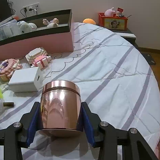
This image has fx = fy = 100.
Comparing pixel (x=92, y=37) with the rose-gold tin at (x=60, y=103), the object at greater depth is pixel (x=92, y=37).
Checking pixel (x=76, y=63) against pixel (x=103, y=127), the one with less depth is pixel (x=103, y=127).
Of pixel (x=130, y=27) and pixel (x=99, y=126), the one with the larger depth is pixel (x=130, y=27).
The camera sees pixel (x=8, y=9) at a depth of 90.1 centimeters.
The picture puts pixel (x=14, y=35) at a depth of 20.1 centimeters.
